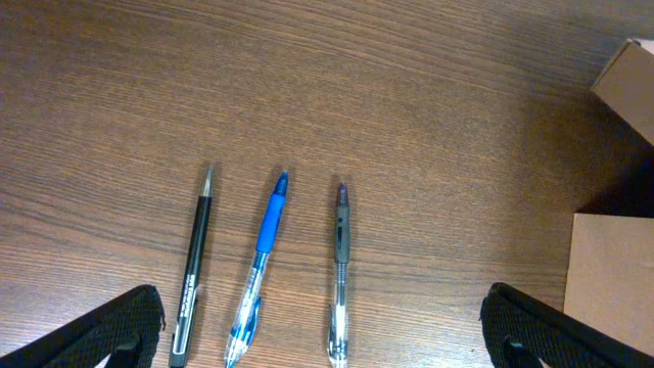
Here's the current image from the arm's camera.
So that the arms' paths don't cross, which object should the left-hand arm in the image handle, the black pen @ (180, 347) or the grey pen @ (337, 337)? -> the black pen
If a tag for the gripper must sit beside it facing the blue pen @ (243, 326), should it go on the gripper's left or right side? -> left
